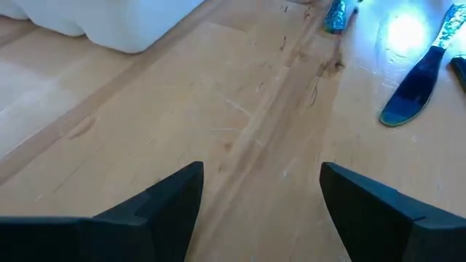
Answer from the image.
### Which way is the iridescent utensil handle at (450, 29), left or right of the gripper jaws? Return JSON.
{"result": "right"}

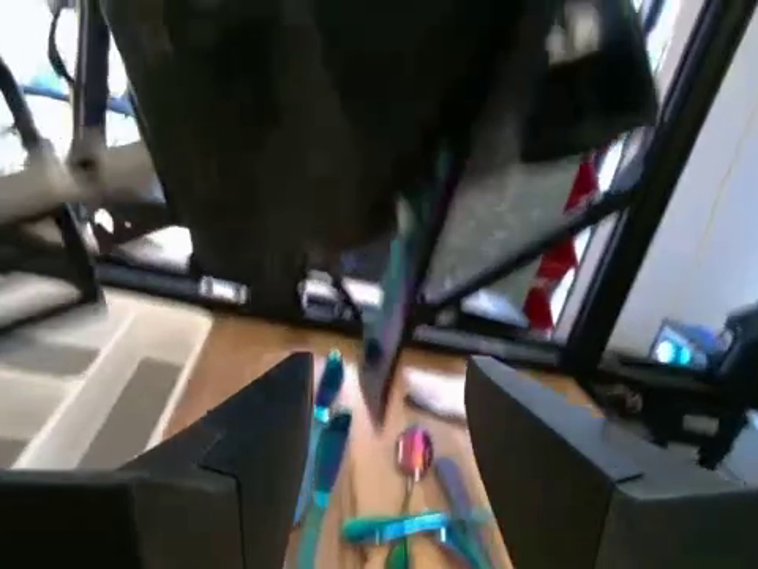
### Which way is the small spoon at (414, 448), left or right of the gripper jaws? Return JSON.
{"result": "right"}

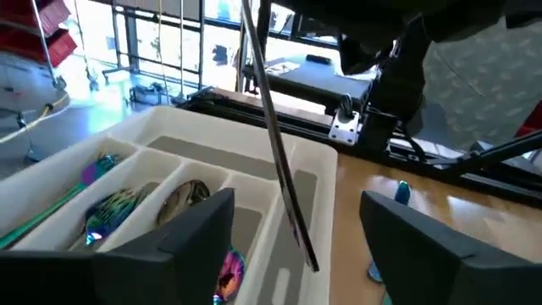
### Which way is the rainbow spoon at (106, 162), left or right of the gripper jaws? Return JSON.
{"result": "left"}

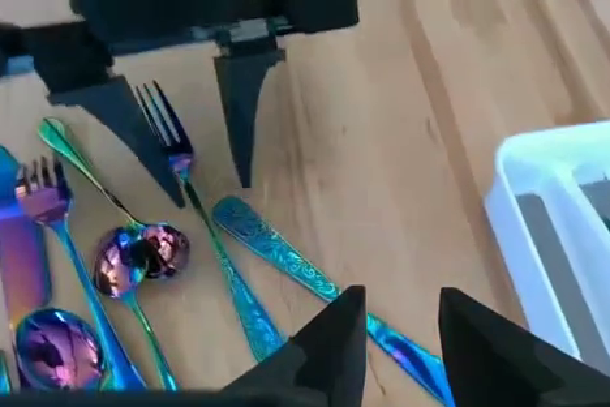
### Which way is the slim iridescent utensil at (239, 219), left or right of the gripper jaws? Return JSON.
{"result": "left"}

